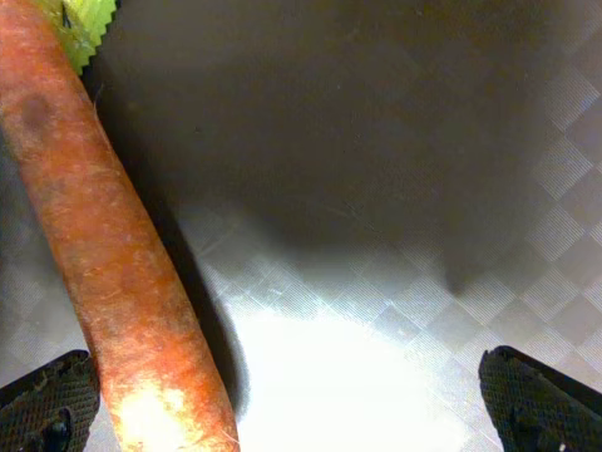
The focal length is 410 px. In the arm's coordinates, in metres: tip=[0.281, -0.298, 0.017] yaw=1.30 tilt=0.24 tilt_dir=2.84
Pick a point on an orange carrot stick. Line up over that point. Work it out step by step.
Orange carrot stick: at (164, 394)
Where the gripper would land: (282, 326)
Gap right in the image ≈ -0.027 m
Gap up in the image ≈ -0.004 m
Image right, in the arm's axes = (cos(yaw), sin(yaw)) = (cos(1.30), sin(1.30)) = (0.267, 0.964)
Image up, in the arm's axes = (-sin(yaw), cos(yaw)) = (-0.964, 0.267)
Move = gap right × image right + gap up × image up = -0.027 × (0.267, 0.964) + (-0.004) × (-0.964, 0.267) = (-0.003, -0.027) m
New position = tip + move = (0.281, -0.298) + (-0.003, -0.027) = (0.278, -0.325) m
Length of the move = √((-0.003)² + (-0.027)²) = 0.027 m
Lined up before moving (within 0.02 m)? 0.027 ≥ 0.02, so no
